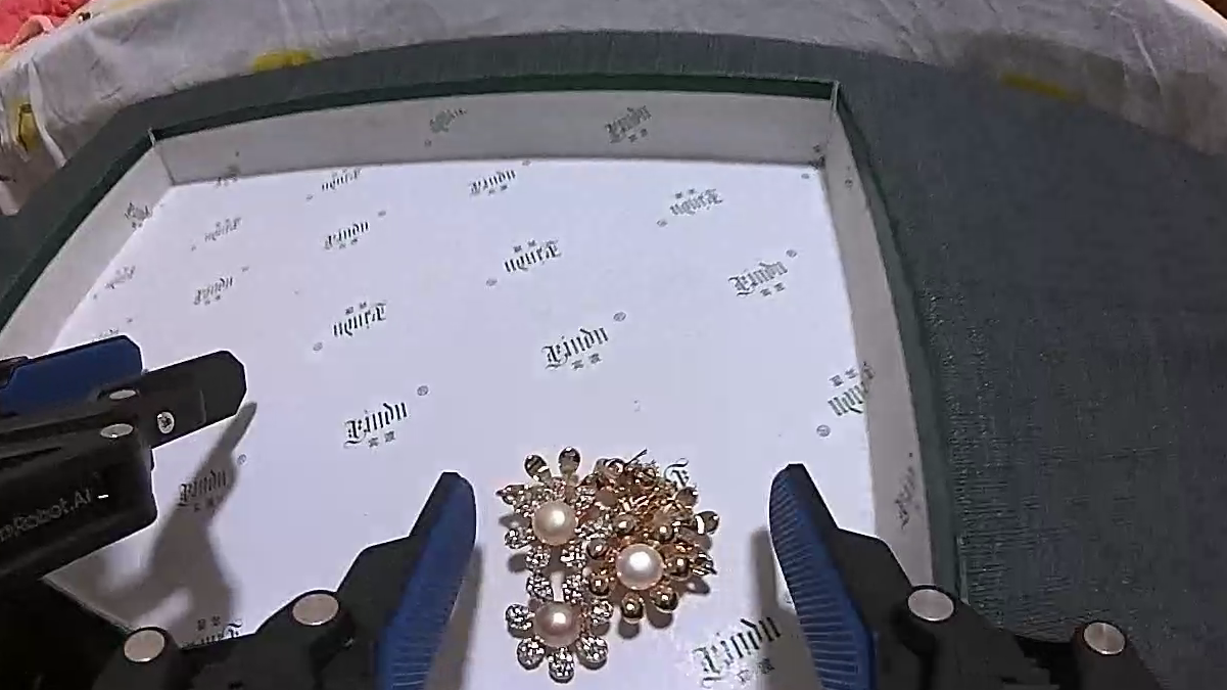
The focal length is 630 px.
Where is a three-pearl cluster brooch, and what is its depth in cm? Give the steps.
Position in the image: (612, 540)
Edge pixels: (527, 567), (709, 554)
Apparent size = √((709 − 527)² + (567 − 554)²) = 182 px
Real size ≈ 4.0 cm
Depth = focal length × real size / apparent size = 630 × 4.0 / 182 = 13.8 cm
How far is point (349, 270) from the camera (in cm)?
20.2
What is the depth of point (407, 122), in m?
0.233
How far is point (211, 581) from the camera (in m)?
0.127
